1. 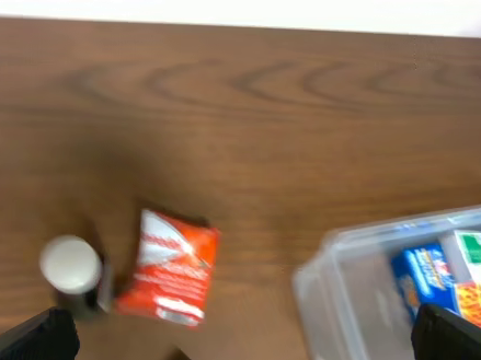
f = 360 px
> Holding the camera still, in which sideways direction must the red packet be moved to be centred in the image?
Right.
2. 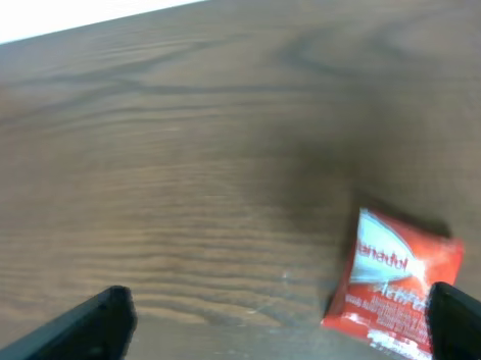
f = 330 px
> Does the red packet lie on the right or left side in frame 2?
Right.
